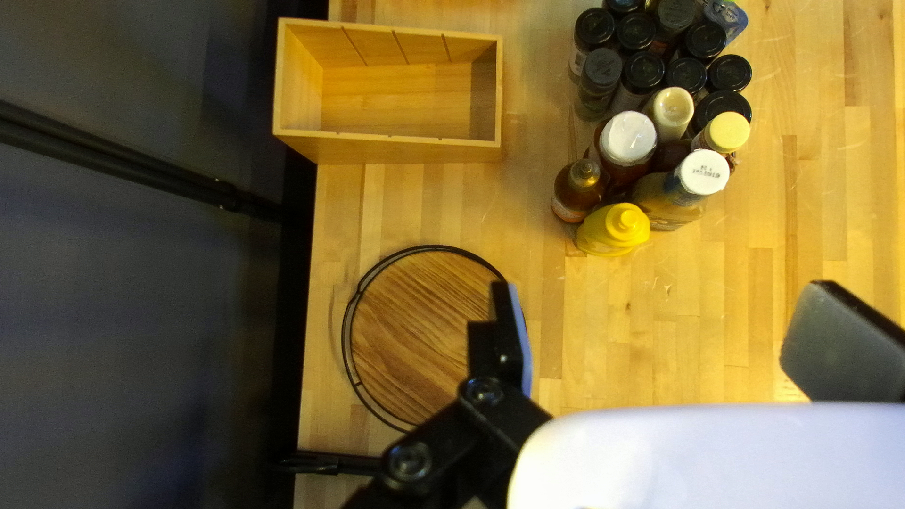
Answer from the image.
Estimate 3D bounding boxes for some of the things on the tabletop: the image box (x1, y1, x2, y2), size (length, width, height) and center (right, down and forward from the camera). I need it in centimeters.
1. bottle with cream cap: [629, 149, 730, 231], [6.2, 5.0, 21.1], [22.7, -5.9, 54.5] cm
2. bottle with yellow cap: [576, 203, 650, 256], [6.4, 4.8, 14.1], [18.4, -2.2, 58.3] cm

